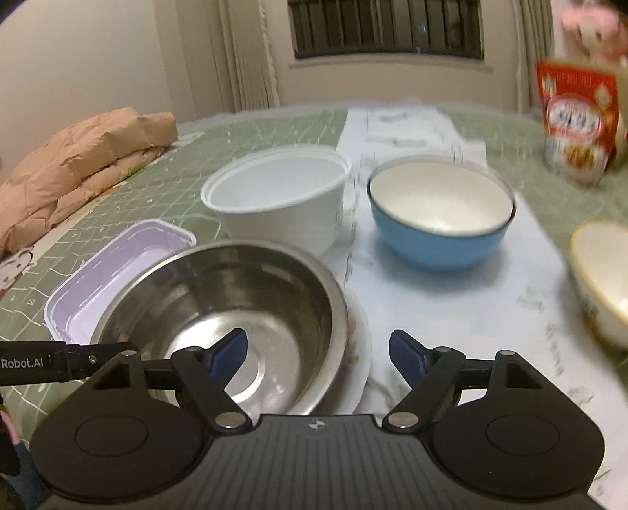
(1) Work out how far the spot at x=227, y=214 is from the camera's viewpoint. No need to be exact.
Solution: 23 cm
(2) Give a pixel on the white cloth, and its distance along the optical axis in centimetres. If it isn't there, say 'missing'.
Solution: x=451, y=305, 22 cm
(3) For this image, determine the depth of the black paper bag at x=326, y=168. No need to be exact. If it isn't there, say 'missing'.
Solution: missing
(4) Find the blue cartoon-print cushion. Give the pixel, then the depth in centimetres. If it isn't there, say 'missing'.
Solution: missing
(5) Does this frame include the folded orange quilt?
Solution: yep
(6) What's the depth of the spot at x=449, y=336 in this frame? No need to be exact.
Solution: 20 cm
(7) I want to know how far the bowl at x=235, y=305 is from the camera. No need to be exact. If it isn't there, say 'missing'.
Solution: 20 cm
